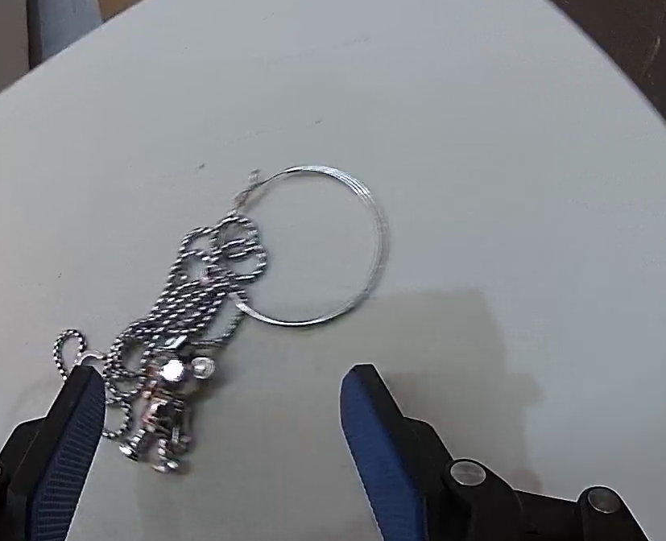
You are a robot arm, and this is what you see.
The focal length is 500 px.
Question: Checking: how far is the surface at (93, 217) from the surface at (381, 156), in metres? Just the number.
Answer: 0.11

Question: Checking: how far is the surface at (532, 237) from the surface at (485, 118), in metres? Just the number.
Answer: 0.04

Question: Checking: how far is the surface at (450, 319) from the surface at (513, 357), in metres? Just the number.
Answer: 0.02

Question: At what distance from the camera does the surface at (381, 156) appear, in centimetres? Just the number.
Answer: 15

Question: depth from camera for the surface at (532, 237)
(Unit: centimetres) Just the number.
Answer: 13

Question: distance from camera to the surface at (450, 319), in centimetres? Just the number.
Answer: 13

